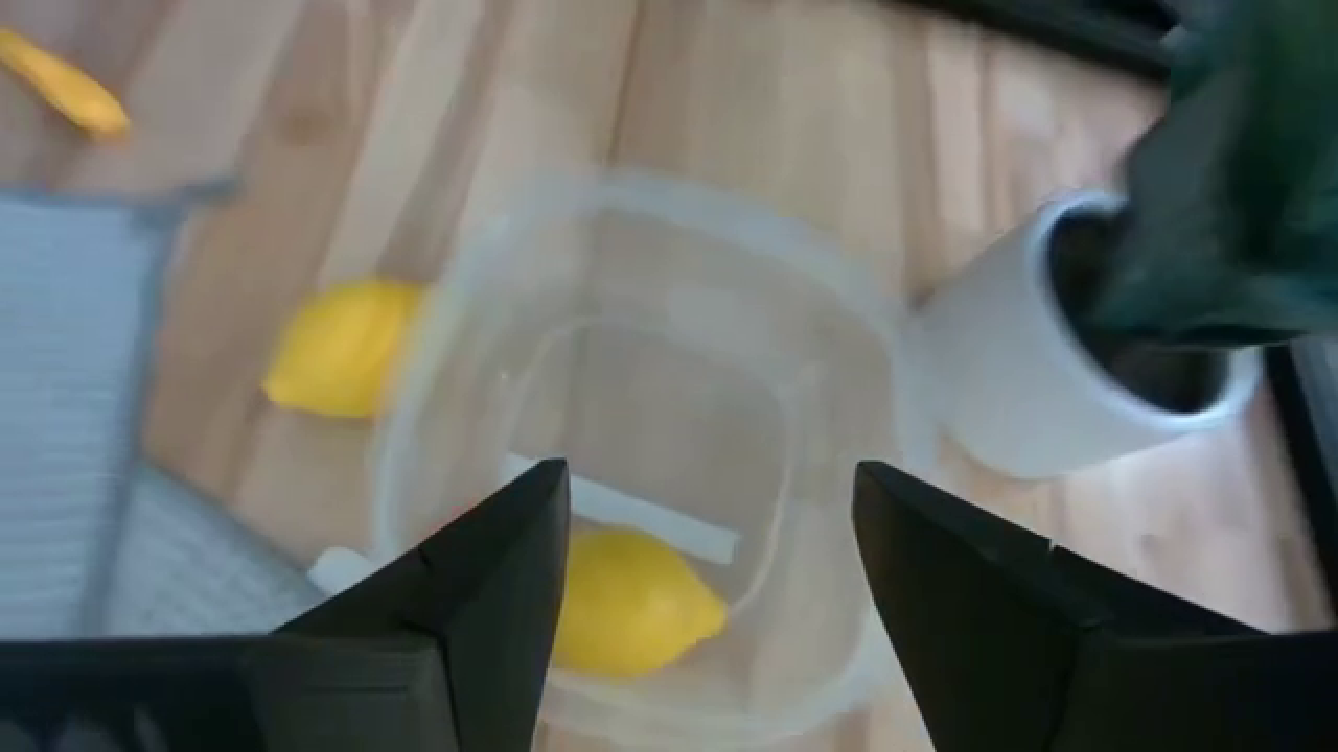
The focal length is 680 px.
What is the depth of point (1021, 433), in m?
0.259
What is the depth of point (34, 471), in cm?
19.7
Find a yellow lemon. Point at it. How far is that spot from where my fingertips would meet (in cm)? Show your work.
Where the fingertips would meet: pixel (732, 490), depth ≈ 10.9 cm
Yellow lemon: pixel (642, 608), depth ≈ 18.7 cm
Forward = object depth − fingertip depth = 18.7 − 10.9 = 7.8 cm
Right of the fingertips ≈ -1.7 cm
Down from the fingertips ≈ 4.6 cm
Distance = √(forward² + right² + down²) = √(7.8² + (-1.7)² + 4.6²) = 9.2 cm
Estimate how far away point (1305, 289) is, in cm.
16.8
